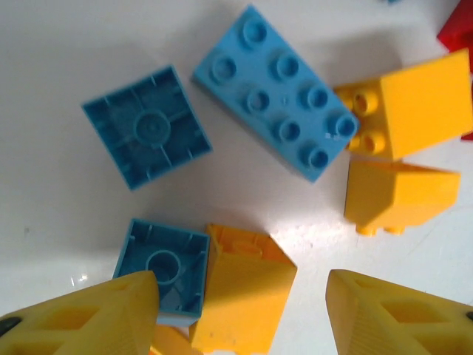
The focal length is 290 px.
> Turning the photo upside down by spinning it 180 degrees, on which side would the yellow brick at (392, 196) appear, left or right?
left
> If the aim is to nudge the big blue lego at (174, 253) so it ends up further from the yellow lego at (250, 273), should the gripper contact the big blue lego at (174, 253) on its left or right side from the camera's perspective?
right
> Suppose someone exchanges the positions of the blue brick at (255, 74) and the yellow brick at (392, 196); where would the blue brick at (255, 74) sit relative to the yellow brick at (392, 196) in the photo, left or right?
right
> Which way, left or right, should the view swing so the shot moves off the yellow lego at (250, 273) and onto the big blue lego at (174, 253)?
left
